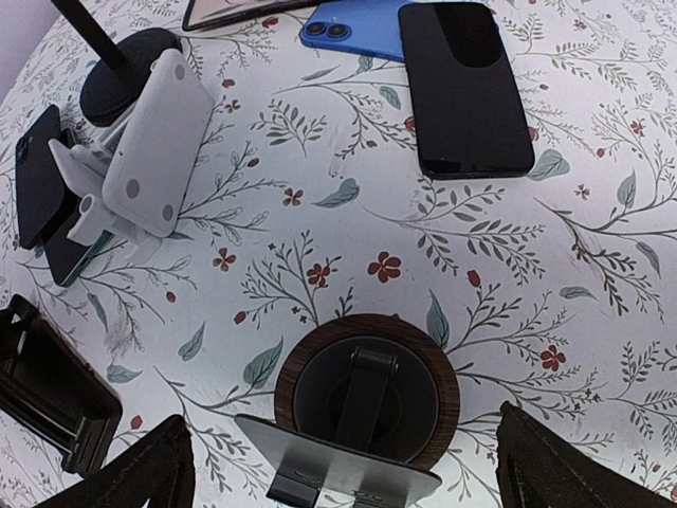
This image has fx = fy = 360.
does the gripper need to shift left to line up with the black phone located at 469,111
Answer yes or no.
no
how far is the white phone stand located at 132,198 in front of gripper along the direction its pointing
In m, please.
0.104 m along the approach axis.
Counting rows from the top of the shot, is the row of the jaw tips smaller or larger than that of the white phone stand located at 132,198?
The row number is larger for the jaw tips.
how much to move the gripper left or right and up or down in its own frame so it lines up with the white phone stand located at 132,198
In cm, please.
The gripper should go 11.1 cm to the left and 4.1 cm up.
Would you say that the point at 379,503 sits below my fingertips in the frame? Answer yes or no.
Yes.
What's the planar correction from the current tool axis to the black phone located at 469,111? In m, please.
The sideways and vertical offset from the gripper's axis to the black phone located at 469,111 is 0.078 m to the right and 0.080 m up.
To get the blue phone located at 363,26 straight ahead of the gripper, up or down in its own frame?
To aim directly at the blue phone located at 363,26, the end effector must shift, in its own frame, up.
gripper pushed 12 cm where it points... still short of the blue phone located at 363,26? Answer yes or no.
yes
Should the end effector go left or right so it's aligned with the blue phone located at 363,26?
Should be right.
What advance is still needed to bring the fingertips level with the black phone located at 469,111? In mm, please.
Approx. 152 mm.
